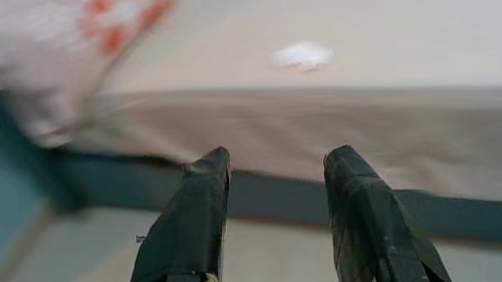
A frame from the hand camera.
The scene depth at the scrap at (304, 55) is 769 mm.
The scrap at (304, 55) has a width of 111 mm.
